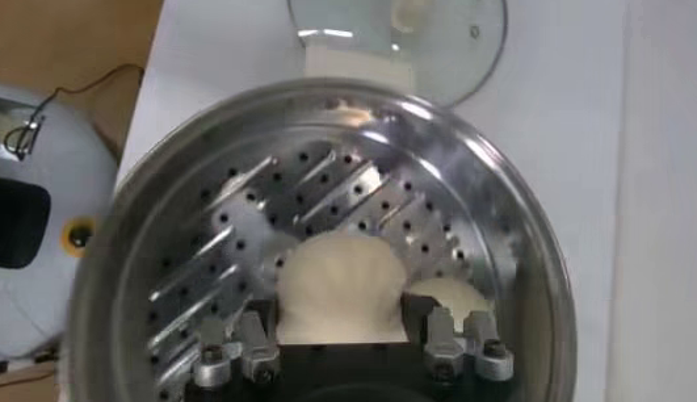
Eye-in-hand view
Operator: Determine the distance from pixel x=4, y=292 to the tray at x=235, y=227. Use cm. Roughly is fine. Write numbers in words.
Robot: eighty-one centimetres
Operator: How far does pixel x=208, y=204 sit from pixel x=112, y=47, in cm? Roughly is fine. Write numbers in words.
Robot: one hundred thirteen centimetres
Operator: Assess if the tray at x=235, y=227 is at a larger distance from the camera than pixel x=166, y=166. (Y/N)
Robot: Y
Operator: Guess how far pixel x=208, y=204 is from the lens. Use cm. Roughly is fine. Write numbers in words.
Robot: thirty-one centimetres
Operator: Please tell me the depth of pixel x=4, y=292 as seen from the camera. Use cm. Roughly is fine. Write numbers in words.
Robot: eighty-three centimetres
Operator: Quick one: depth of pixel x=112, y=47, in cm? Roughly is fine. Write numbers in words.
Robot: one hundred nineteen centimetres
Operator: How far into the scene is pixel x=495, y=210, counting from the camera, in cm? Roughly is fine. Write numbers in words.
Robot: thirty-one centimetres
